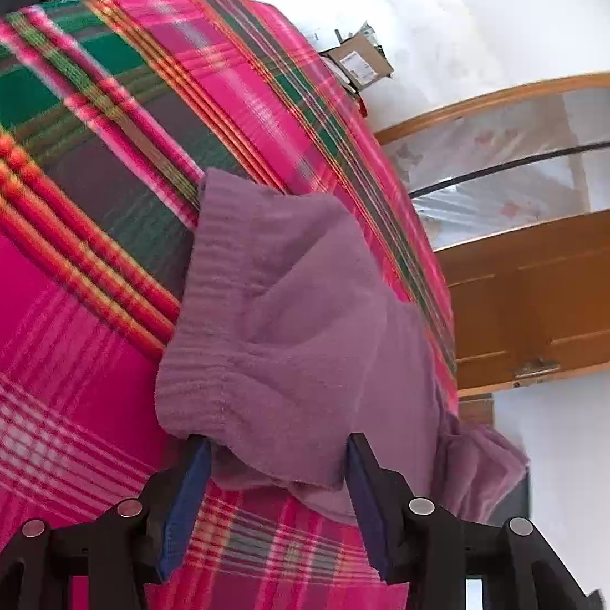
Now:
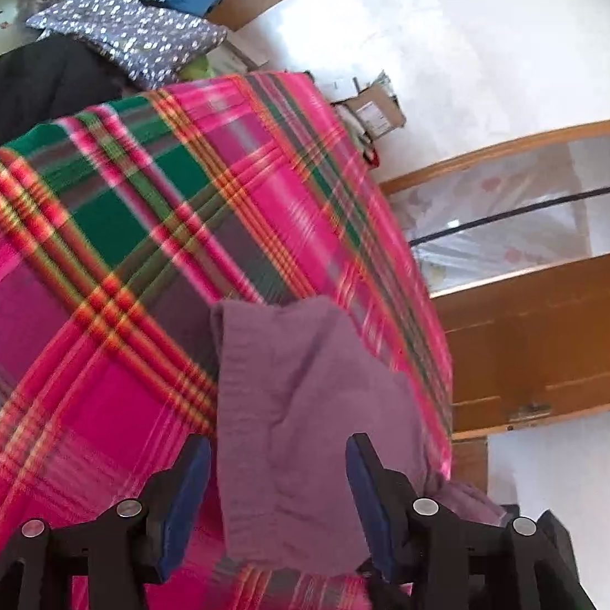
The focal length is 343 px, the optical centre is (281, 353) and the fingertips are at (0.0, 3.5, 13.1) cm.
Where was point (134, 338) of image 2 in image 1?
[24, 200]
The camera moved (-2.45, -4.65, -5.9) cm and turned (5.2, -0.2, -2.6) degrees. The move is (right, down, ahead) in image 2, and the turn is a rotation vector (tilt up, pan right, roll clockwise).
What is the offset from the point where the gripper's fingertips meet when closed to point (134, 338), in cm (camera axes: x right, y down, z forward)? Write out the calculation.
Match in image 1: (24, 200)
Lens distortion: too large to triangulate
Estimated depth ≈ 15.5 cm
Right of the camera ≈ -7.1 cm
Down from the camera ≈ -0.7 cm
From the fingertips = (right, down, depth) - fingertips = (-7.1, -0.7, 15.5) - (0.0, 3.5, 13.1) = (-7.1, -4.2, 2.4) cm
Between the fingers? no
